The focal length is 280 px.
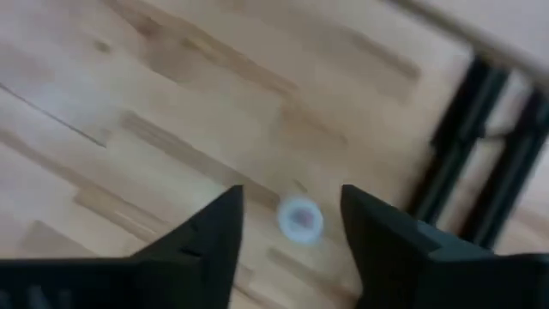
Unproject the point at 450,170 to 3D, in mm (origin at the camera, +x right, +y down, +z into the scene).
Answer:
(157, 14, 245)

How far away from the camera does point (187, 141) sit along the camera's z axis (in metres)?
0.266

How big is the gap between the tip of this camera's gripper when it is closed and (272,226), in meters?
0.159

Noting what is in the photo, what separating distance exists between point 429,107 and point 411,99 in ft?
0.062

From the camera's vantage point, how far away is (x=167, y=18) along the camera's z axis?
27.3 cm

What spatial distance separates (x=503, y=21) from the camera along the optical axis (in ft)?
0.872

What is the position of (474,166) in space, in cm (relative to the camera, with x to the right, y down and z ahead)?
(18.6, 1.1, 25.5)

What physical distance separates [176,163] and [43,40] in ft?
0.597

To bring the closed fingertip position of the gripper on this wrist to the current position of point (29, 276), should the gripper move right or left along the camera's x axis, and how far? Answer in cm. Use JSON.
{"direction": "left", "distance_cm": 4.0}

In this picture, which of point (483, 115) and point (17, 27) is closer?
point (483, 115)

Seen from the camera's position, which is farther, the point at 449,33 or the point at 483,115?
the point at 449,33

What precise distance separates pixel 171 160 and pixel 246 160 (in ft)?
0.233

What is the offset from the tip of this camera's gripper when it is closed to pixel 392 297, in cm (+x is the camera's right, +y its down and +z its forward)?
(2.1, 1.9, -3.6)

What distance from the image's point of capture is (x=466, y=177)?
254mm

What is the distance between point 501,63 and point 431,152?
10.9 cm

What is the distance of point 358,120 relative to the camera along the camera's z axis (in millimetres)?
264

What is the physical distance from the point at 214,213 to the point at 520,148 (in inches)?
11.18

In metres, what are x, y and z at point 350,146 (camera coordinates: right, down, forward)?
(0.073, -0.008, 0.263)

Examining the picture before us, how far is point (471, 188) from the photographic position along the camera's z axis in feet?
0.834

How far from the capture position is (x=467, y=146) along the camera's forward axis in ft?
0.807

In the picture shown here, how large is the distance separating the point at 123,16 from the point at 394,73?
26.9 cm

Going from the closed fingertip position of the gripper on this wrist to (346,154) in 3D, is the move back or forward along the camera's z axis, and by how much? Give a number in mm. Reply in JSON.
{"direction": "forward", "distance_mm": 154}

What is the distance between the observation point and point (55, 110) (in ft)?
0.885

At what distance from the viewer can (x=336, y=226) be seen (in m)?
0.260
